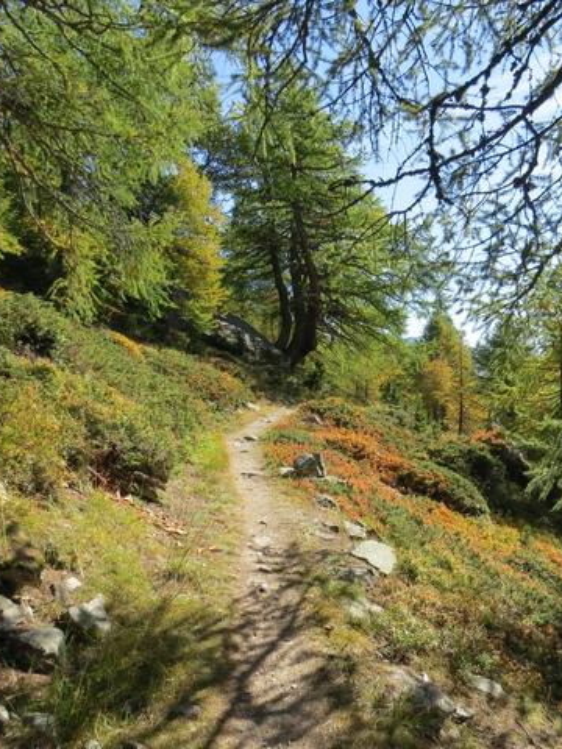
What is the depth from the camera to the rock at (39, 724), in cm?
359.4
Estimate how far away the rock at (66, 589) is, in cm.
515.8
